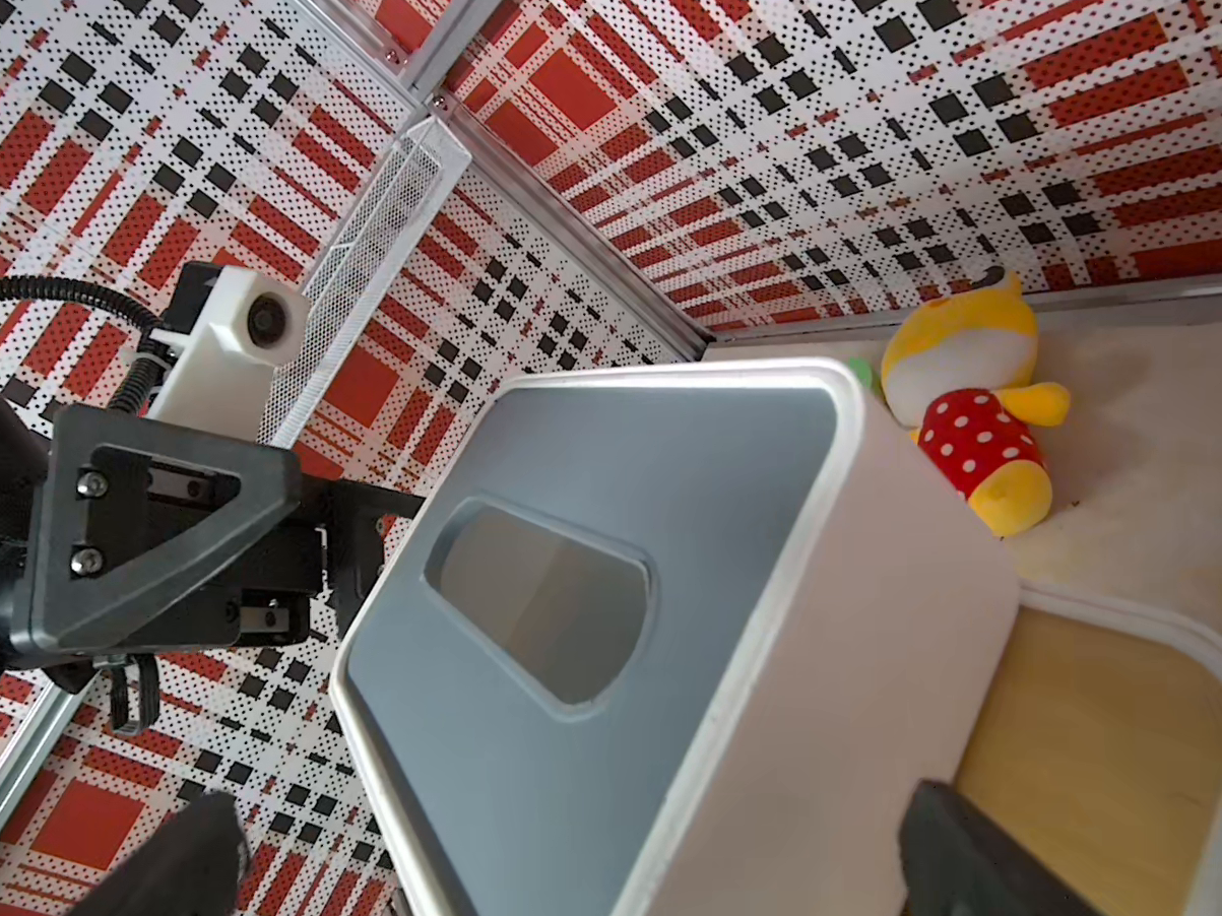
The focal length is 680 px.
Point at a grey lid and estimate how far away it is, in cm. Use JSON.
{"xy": [661, 474], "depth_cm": 14.9}
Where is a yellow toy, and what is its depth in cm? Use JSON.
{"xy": [959, 361], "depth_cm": 47.9}
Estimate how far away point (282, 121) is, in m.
0.69
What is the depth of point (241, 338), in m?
0.27
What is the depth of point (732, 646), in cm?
11.0
